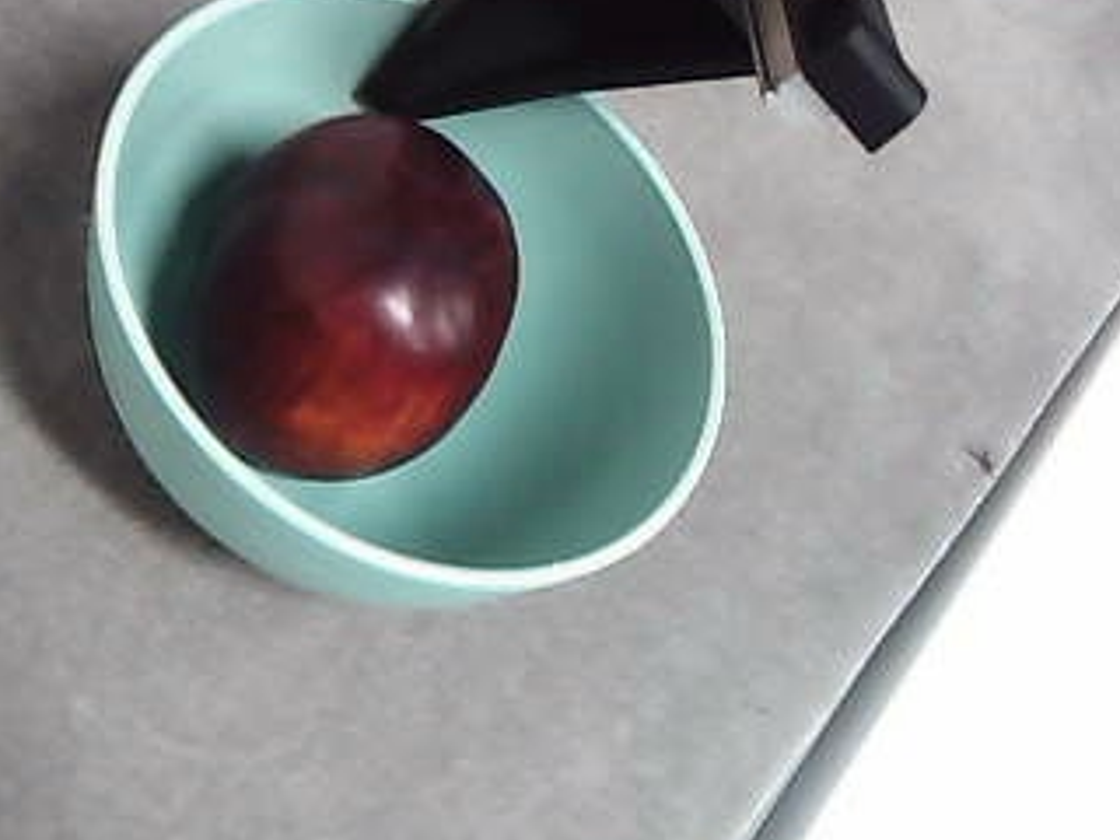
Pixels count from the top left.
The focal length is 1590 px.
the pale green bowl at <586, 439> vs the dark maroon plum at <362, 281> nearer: dark maroon plum
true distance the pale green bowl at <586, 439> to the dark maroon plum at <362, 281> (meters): 0.06
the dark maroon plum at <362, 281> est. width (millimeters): 52
